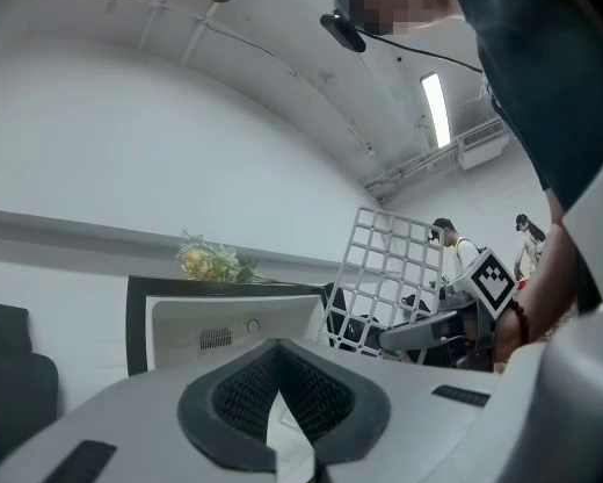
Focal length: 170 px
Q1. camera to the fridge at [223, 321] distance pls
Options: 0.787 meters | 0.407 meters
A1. 0.407 meters

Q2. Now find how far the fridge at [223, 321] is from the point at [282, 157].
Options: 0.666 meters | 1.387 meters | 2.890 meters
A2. 1.387 meters

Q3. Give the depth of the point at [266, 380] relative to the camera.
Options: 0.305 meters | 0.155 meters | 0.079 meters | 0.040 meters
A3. 0.079 meters

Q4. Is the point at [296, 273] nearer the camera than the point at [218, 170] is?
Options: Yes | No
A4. No

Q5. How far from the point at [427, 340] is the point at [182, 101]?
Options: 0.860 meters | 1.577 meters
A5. 1.577 meters

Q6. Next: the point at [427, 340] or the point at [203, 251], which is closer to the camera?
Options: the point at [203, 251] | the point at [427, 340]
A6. the point at [427, 340]

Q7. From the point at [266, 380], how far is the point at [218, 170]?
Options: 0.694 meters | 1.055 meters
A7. 1.055 meters

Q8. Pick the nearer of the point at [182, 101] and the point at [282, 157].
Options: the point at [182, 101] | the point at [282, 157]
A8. the point at [182, 101]

